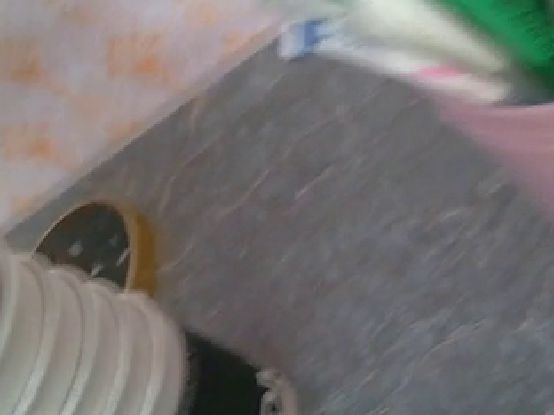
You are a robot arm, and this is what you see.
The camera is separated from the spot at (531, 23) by 6.5in.
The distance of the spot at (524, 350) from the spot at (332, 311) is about 4.7in.
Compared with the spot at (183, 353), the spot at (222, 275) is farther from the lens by 5.6in.
